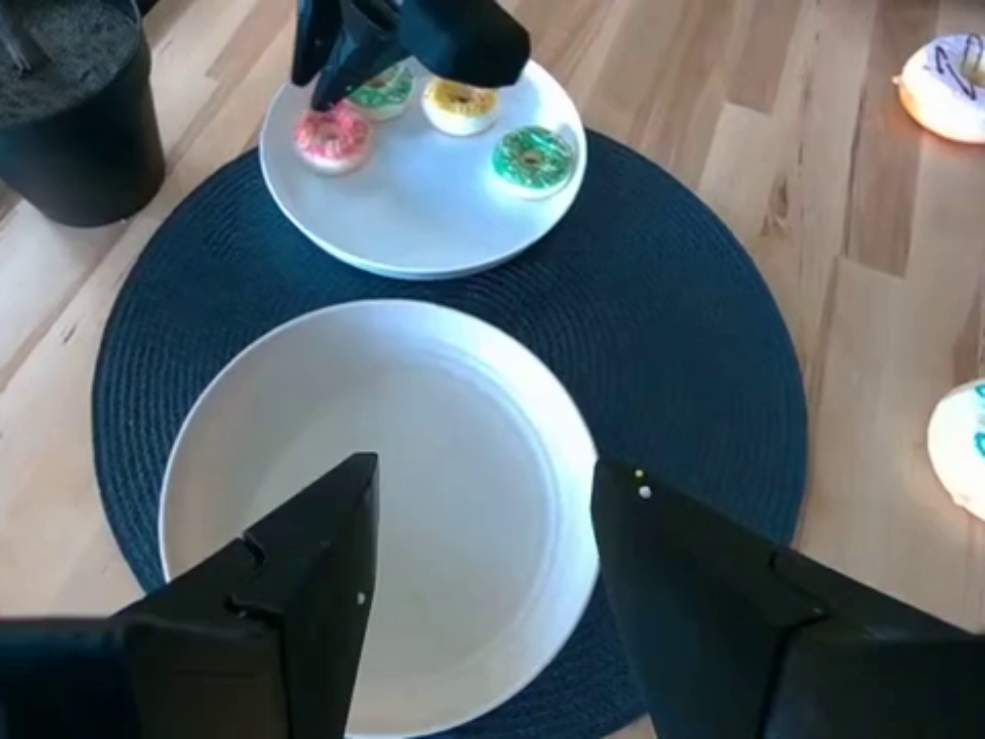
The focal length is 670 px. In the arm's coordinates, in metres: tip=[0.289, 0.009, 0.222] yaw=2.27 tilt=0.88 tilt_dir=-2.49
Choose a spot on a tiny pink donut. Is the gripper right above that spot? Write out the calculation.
Tiny pink donut: at (333, 134)
Where the gripper would land: (443, 659)
Error right in the picture ≈ -0.067 m
Error up in the picture ≈ 0.292 m
Picture right, in the arm's axes = (cos(yaw), sin(yaw)) = (cos(2.27), sin(2.27)) = (-0.644, 0.765)
Picture up, in the arm's axes = (-sin(yaw), cos(yaw)) = (-0.765, -0.644)
Move = error right × picture right + error up × picture up = -0.067 × (-0.644, 0.765) + 0.292 × (-0.765, -0.644) = (-0.180, -0.239) m
New position = tip + move = (0.289, 0.009) + (-0.180, -0.239) = (0.109, -0.230) m
Distance to move = √((-0.180)² + (-0.239)²) = 0.299 m
Lined up (within 0.02 m)? 0.299 ≥ 0.02, so no
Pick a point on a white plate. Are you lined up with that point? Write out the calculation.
White plate: at (390, 378)
Where the gripper would land: (443, 659)
Error right in the picture ≈ -0.027 m
Error up in the picture ≈ 0.135 m
Picture right, in the arm's axes = (cos(yaw), sin(yaw)) = (cos(2.27), sin(2.27)) = (-0.644, 0.765)
Picture up, in the arm's axes = (-sin(yaw), cos(yaw)) = (-0.765, -0.644)
Move = error right × picture right + error up × picture up = -0.027 × (-0.644, 0.765) + 0.135 × (-0.765, -0.644) = (-0.086, -0.108) m
New position = tip + move = (0.289, 0.009) + (-0.086, -0.108) = (0.203, -0.099) m
Distance to move = √((-0.086)² + (-0.108)²) = 0.138 m
Lined up (within 0.02 m)? 0.138 ≥ 0.02, so no
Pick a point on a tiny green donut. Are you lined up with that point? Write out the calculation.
Tiny green donut: at (532, 152)
Where the gripper would land: (443, 659)
Error right in the picture ≈ 0.055 m
Error up in the picture ≈ 0.281 m
Picture right, in the arm's axes = (cos(yaw), sin(yaw)) = (cos(2.27), sin(2.27)) = (-0.644, 0.765)
Picture up, in the arm's axes = (-sin(yaw), cos(yaw)) = (-0.765, -0.644)
Move = error right × picture right + error up × picture up = 0.055 × (-0.644, 0.765) + 0.281 × (-0.765, -0.644) = (-0.250, -0.139) m
New position = tip + move = (0.289, 0.009) + (-0.250, -0.139) = (0.039, -0.130) m
Distance to move = √((-0.250)² + (-0.139)²) = 0.286 m
Lined up (within 0.02 m)? 0.286 ≥ 0.02, so no
